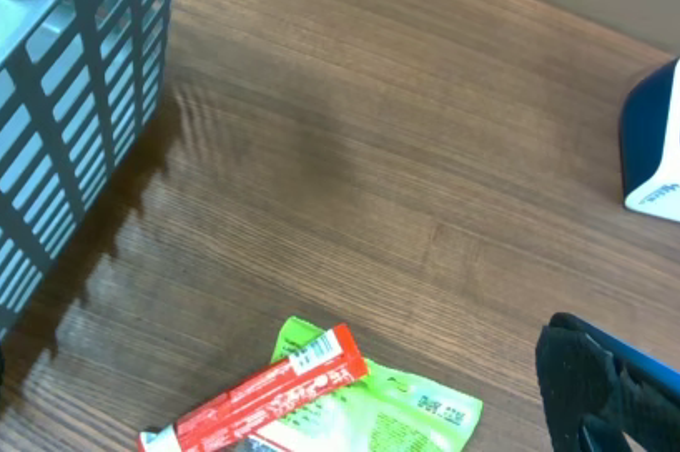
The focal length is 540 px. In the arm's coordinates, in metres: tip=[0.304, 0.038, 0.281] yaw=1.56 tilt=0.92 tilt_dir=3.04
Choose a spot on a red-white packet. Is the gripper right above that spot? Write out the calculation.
Red-white packet: pixel (325, 366)
Going straight down, the gripper lands at: (214, 398)
Gap right in the picture ≈ 0.068 m
Gap up in the picture ≈ 0.019 m
Picture right, in the arm's axes = (cos(yaw), sin(yaw)) = (cos(1.56), sin(1.56)) = (0.011, 1.000)
Picture up, in the arm's axes = (-sin(yaw), cos(yaw)) = (-1.000, 0.011)
Move = gap right * picture right + gap up * picture up = 0.068 * (0.011, 1.000) + 0.019 * (-1.000, 0.011) = (-0.018, 0.068) m
Target = tip + move = (0.304, 0.038) + (-0.018, 0.068) = (0.286, 0.106) m
Distance to move = sqrt((-0.018)^2 + 0.068^2) = 0.070 m
Lined up (within 0.02 m)? 0.070 >= 0.02, so no
